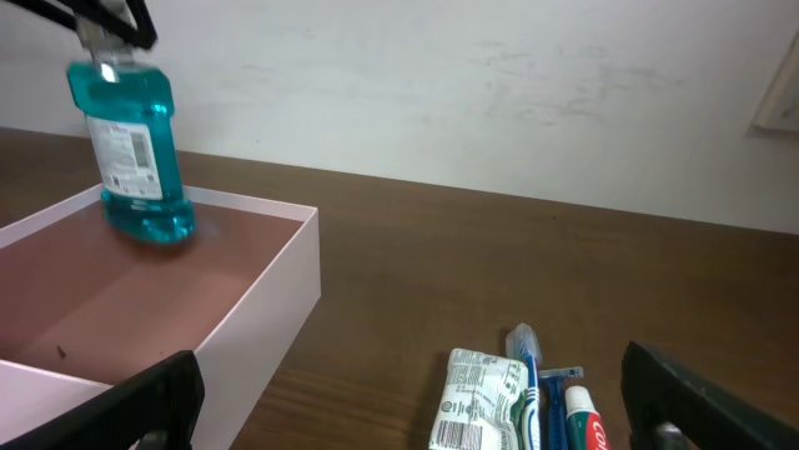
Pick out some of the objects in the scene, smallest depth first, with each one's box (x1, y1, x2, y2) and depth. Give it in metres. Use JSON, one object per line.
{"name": "white box", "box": [0, 186, 321, 450], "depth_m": 0.244}
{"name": "white soap package", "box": [428, 349, 528, 450], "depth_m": 0.249}
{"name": "red toothpaste tube", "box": [564, 386, 610, 450], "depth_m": 0.253}
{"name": "blue toothbrush", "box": [506, 324, 542, 450], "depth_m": 0.317}

